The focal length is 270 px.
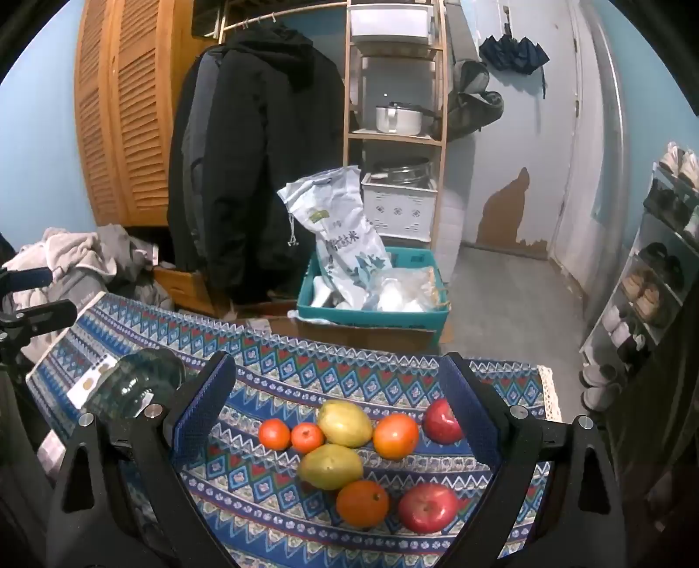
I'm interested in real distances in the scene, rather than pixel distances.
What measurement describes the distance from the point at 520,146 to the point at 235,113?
4.849ft

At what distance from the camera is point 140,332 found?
1.646 feet

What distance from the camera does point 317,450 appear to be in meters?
0.291

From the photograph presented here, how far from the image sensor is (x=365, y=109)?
874 millimetres

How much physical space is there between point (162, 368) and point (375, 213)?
682 millimetres

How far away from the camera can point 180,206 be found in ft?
2.229

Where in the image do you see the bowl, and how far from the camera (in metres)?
(135, 385), 0.383 metres

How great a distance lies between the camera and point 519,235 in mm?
1443

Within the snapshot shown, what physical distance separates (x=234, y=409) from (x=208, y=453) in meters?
0.087

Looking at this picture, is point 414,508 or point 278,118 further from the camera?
point 278,118

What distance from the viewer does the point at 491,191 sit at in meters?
1.354

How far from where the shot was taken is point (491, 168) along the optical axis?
1278 millimetres

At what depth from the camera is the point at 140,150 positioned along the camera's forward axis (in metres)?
0.674

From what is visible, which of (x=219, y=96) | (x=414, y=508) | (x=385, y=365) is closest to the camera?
(x=414, y=508)

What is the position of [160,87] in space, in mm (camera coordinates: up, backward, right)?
(605, -528, -551)

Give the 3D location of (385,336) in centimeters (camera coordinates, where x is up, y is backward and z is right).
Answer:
(-12.5, -61.8, 11.0)

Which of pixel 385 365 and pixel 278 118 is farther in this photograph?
pixel 278 118

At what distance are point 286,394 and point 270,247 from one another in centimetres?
46.4
